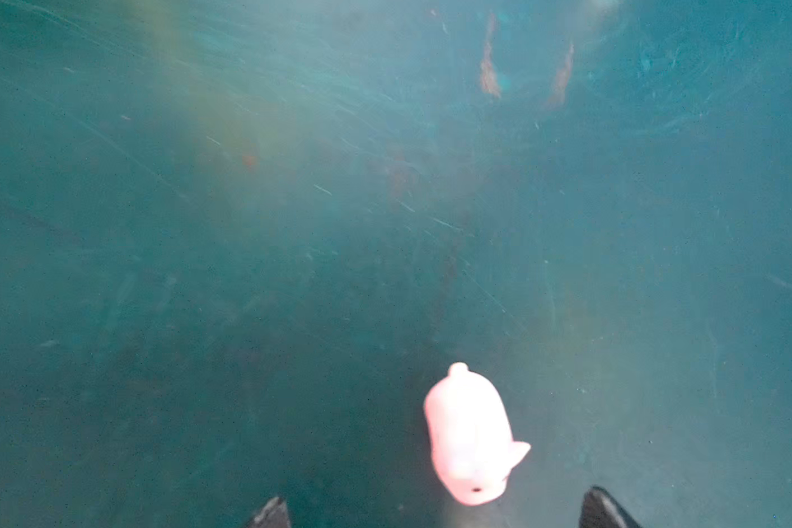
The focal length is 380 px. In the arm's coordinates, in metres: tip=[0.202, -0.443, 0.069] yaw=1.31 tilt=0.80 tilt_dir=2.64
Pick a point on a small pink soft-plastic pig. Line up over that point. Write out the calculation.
Small pink soft-plastic pig: pixel (478, 451)
Going straight down, the gripper lands at: (397, 470)
Gap right in the image ≈ 0.027 m
Gap up in the image ≈ 0.007 m
Image right, in the arm's axes = (cos(yaw), sin(yaw)) = (cos(1.31), sin(1.31)) = (0.258, 0.966)
Image up, in the arm's axes = (-sin(yaw), cos(yaw)) = (-0.966, 0.258)
Move = gap right · image right + gap up · image up = 0.027 · (0.258, 0.966) + 0.007 · (-0.966, 0.258) = (0.000, 0.028) m
New position = tip + move = (0.202, -0.443) + (0.000, 0.028) = (0.202, -0.415) m
Length of the move = √(0.000² + 0.028²) = 0.028 m
Lined up before the move (within 0.02 m)? 0.028 ≥ 0.02, so no
